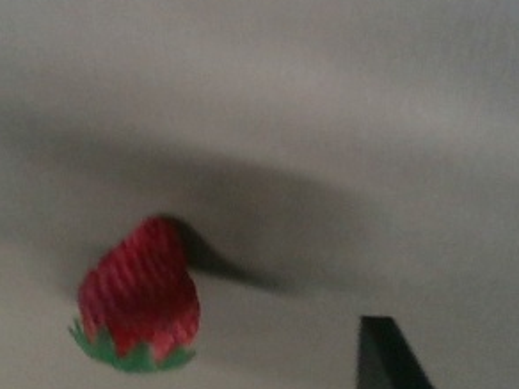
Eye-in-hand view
**To grasp the strawberry located at [139, 309], what opening width is needed in centimeters? Digits only.**
3.0

**how far away is the strawberry located at [139, 309] from the camera in this shot
Give it in centimeters. Digits only.**
16.5

